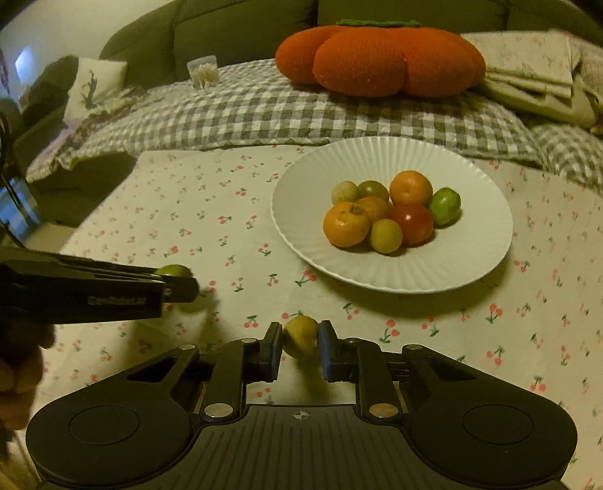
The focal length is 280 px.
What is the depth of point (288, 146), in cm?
37.4
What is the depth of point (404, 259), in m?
0.207
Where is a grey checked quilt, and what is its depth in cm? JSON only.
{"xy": [254, 106], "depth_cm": 39.1}
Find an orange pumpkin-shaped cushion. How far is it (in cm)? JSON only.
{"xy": [363, 62], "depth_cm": 29.1}
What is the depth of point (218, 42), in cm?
73.5
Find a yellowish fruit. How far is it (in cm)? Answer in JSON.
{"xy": [300, 332], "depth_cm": 13.3}
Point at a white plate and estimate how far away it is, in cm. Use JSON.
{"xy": [466, 250], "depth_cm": 19.5}
